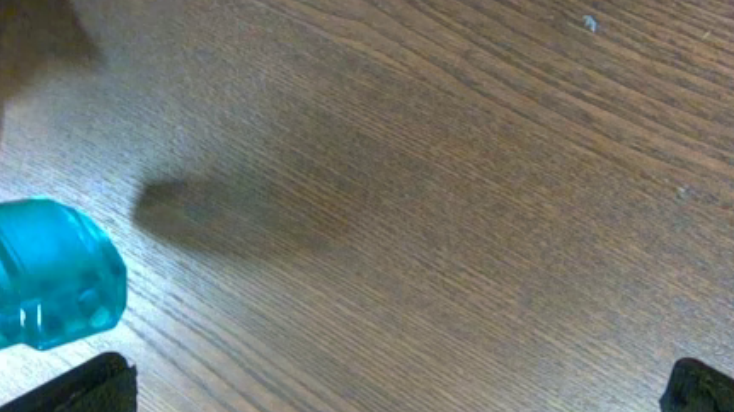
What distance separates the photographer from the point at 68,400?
0.081 m

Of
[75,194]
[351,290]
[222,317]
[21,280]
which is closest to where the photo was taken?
[21,280]

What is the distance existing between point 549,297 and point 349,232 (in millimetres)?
78

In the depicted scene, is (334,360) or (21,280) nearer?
(21,280)

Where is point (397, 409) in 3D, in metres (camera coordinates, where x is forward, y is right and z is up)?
(0.218, 0.012, -0.079)

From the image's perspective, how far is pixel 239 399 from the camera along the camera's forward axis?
0.245 m

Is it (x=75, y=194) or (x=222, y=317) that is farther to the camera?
(x=75, y=194)

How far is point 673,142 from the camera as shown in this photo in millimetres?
173

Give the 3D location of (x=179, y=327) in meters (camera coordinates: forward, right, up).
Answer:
(0.252, -0.083, -0.054)

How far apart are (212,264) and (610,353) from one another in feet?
0.530

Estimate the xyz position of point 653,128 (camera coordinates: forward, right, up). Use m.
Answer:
(0.175, 0.094, 0.025)

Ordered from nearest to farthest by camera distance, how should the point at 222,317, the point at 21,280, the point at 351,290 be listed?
1. the point at 21,280
2. the point at 351,290
3. the point at 222,317

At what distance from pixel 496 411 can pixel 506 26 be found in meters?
0.139

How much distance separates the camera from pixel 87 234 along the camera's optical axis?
0.205 metres

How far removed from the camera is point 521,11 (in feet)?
0.607

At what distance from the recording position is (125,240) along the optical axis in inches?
10.15

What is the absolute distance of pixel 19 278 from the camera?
184 millimetres

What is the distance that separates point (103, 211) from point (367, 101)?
0.454 feet

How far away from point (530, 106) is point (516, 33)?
26mm

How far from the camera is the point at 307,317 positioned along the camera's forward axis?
0.228m

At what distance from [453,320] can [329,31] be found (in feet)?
0.392

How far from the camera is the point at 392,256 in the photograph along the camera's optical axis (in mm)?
212
